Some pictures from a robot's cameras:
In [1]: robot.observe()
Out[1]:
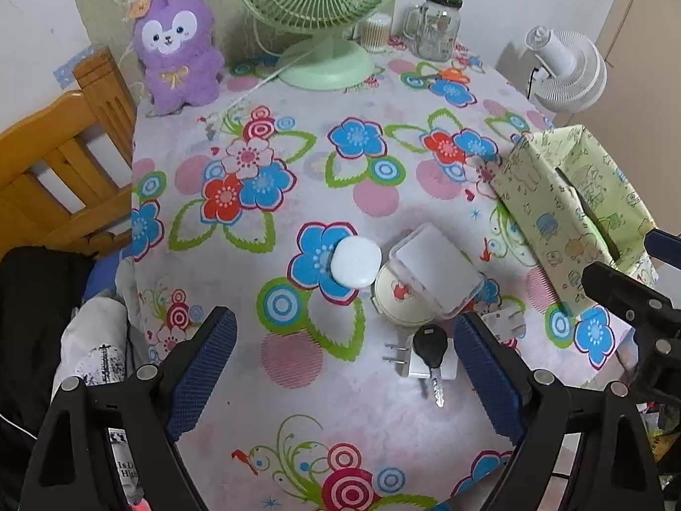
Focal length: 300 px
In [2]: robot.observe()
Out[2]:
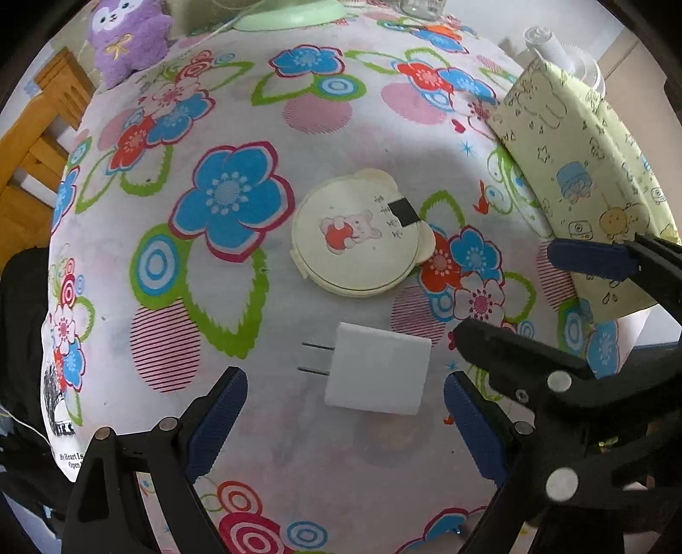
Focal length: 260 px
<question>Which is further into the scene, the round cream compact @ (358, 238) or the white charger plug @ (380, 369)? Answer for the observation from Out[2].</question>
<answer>round cream compact</answer>
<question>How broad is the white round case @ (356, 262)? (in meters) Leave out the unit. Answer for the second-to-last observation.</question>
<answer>0.048</answer>
